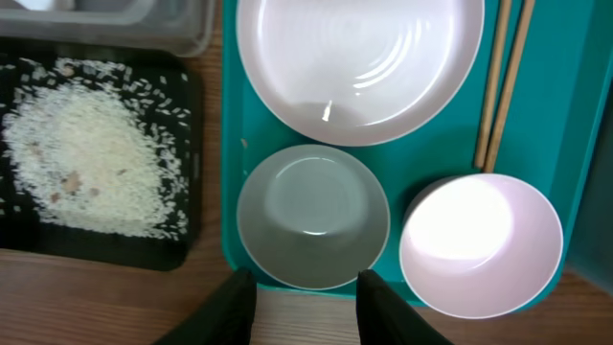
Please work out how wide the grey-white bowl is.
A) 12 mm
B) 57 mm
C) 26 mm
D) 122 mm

D

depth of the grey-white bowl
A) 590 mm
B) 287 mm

B

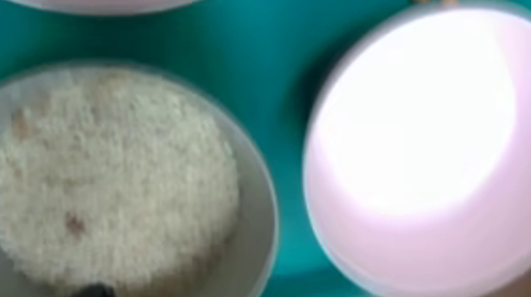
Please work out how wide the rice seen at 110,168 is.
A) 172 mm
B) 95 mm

B

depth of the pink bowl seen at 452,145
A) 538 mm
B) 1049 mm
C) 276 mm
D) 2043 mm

C

